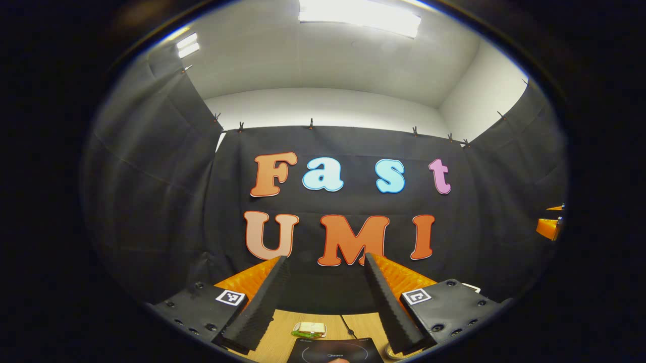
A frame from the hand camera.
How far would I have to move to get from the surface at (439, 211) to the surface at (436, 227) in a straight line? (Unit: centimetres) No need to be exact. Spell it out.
Eleven centimetres.
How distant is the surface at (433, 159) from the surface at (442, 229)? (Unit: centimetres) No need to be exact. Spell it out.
Fifty-three centimetres.
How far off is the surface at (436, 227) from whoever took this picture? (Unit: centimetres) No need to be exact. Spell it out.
Seventy-one centimetres.
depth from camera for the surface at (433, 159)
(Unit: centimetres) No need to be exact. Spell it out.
Ninety centimetres.
